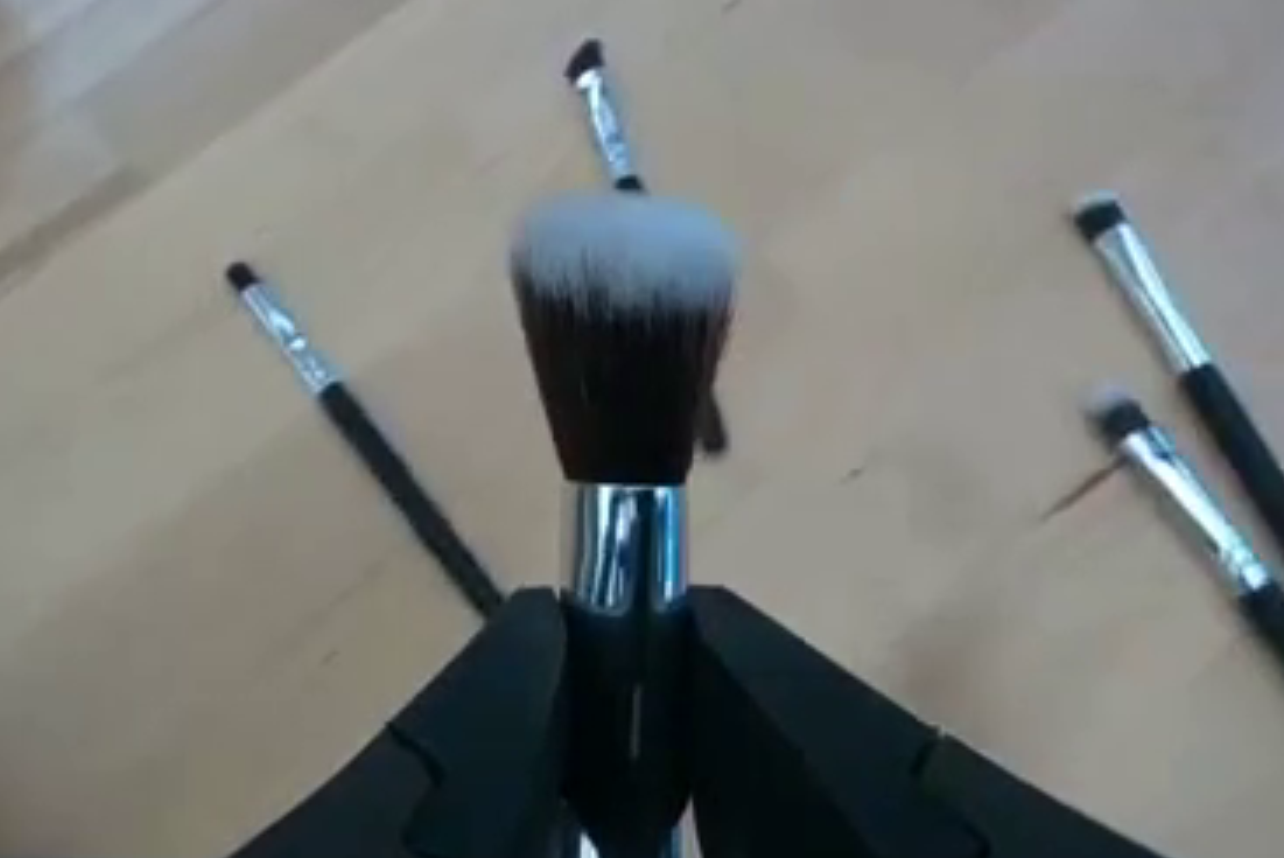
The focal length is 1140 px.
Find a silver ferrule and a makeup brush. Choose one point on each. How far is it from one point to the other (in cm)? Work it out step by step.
Silver ferrule: at (1149, 450), depth: about 25.8 cm
Makeup brush: at (1103, 222), depth: about 28.3 cm
Difference across the image: about 5.7 cm
Depth difference = 28.3 - 25.8 = 2.5 cm
Straight-line distance = sqrt(difference across the image^2 + depth difference^2) = sqrt(5.7^2 + 2.5^2) = 6.2 cm
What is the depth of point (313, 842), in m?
0.06
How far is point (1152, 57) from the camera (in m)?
0.30
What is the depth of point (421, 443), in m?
0.29
